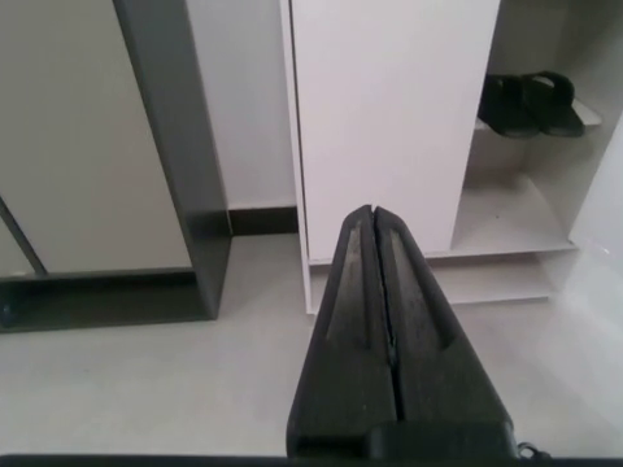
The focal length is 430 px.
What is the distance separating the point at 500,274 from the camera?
69.8 centimetres

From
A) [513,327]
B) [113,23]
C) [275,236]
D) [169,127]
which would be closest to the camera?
[113,23]

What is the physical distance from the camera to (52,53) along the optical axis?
446mm

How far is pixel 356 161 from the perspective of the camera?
0.525 m

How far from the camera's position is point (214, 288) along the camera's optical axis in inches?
27.59

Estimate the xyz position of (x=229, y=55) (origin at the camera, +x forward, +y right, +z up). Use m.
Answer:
(0.675, -0.127, 0.281)

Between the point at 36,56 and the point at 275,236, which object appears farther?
the point at 275,236

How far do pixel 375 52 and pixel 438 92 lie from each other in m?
0.087

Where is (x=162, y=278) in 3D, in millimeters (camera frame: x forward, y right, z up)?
(732, -249, -76)

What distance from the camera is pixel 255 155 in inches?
30.60

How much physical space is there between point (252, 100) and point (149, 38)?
0.812 ft

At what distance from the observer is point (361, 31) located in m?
0.434

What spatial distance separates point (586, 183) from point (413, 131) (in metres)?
0.288

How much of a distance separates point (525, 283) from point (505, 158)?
0.790 feet

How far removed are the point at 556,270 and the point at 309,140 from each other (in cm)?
47.2

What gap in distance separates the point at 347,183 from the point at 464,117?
0.162 metres

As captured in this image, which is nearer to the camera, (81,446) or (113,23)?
(113,23)

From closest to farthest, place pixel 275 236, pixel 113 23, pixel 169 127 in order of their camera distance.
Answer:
pixel 113 23
pixel 169 127
pixel 275 236

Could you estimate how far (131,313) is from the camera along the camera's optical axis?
702 millimetres

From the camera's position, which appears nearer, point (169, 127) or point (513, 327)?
point (169, 127)

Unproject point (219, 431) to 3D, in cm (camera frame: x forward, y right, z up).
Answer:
(55.5, -11.8, -25.8)

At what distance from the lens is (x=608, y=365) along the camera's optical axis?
599 millimetres

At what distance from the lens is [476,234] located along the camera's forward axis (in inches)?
25.63
